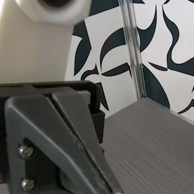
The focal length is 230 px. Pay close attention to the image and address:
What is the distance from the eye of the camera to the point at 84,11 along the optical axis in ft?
0.432

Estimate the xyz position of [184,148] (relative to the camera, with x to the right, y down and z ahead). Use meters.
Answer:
(0.234, 0.130, 0.569)

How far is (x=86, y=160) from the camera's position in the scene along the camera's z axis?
0.366 ft

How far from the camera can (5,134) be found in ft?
0.463

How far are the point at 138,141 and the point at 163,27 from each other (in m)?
0.324

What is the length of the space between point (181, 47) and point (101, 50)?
0.895ft

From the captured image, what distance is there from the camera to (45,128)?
121 mm

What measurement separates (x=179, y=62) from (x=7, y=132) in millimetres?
620

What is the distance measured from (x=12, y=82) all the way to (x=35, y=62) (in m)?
0.018

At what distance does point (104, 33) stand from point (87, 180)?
727mm

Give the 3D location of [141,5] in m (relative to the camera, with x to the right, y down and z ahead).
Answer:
(0.143, -0.258, 0.740)

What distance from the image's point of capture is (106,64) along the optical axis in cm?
82.6

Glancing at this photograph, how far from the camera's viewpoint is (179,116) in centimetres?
73.4

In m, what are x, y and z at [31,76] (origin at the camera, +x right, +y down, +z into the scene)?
(-0.039, -0.011, 0.158)

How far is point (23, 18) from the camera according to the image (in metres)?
0.134

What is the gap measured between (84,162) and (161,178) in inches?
17.94

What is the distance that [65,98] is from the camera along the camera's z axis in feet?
0.471

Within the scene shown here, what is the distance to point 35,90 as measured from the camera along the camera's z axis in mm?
148
